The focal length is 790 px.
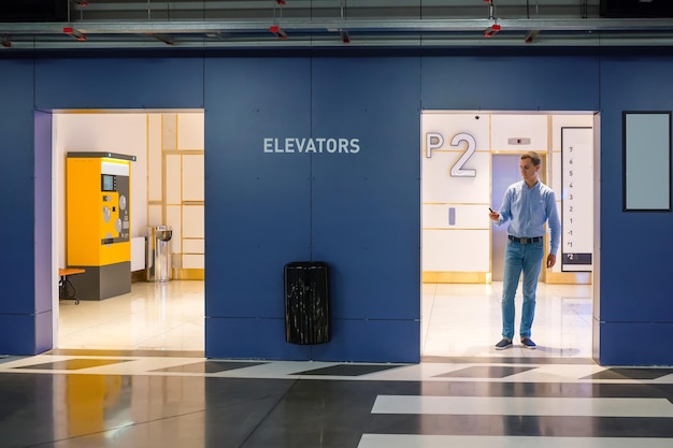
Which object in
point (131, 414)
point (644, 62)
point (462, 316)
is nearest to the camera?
point (131, 414)

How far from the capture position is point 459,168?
1326cm

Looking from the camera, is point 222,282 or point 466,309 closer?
point 222,282

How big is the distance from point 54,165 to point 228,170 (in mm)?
1764

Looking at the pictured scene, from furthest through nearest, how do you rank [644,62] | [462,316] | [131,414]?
[462,316] > [644,62] > [131,414]

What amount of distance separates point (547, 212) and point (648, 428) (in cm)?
303

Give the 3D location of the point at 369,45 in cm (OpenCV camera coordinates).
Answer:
(28, -151, 673)

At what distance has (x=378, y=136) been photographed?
22.2ft

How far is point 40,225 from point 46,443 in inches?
122

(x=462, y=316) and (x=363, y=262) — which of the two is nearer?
(x=363, y=262)

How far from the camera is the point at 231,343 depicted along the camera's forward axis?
6883mm

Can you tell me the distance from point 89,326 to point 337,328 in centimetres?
335

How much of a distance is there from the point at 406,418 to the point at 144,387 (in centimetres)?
203

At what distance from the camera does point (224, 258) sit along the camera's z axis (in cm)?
688

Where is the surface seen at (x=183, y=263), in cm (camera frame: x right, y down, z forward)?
(-267, 69, 1382)

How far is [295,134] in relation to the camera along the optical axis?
682 cm

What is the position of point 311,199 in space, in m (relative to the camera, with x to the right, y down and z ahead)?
(-0.22, -0.21, 6.83)

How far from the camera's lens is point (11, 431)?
185 inches

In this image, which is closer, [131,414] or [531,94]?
[131,414]

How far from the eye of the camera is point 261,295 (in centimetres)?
685

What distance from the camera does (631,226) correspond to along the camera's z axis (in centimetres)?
666

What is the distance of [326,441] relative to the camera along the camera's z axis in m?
4.52

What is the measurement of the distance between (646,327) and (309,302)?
2844mm
